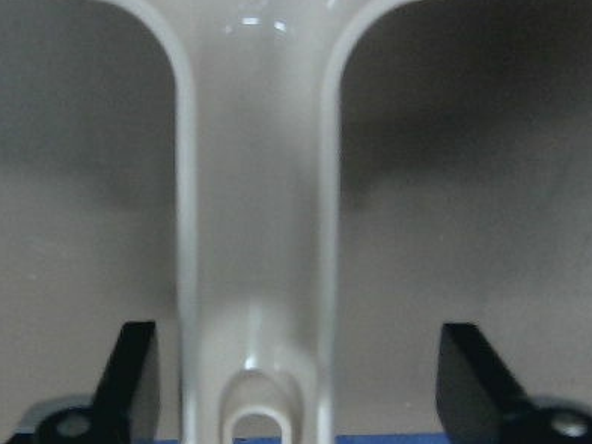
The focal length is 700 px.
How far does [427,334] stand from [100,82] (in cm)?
12.8

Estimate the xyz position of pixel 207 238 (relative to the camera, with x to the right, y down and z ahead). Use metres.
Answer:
(-0.021, 0.004, 0.164)

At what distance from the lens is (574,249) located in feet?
0.717

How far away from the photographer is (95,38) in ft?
0.624

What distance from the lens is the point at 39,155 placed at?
20.1cm

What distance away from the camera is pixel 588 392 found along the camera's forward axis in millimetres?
238

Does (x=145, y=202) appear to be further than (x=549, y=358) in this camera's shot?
No

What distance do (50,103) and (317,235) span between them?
0.295ft

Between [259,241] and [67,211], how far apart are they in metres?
0.075

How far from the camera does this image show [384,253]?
0.710 feet

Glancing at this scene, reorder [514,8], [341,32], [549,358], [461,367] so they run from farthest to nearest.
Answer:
[549,358] → [514,8] → [341,32] → [461,367]

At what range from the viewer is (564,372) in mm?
235

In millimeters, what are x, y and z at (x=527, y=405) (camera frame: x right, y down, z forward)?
(36, 29, 113)

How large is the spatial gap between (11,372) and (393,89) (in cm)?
15.4

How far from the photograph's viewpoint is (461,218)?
0.701 feet

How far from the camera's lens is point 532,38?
19.5cm

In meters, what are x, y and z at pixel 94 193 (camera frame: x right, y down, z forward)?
(-0.061, -0.009, 0.206)

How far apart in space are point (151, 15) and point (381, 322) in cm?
12.2

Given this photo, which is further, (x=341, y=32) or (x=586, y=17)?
(x=586, y=17)

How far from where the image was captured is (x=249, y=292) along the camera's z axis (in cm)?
16.5

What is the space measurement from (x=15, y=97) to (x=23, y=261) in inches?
2.05

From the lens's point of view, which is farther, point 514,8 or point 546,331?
point 546,331

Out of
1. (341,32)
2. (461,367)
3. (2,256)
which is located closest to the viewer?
(461,367)
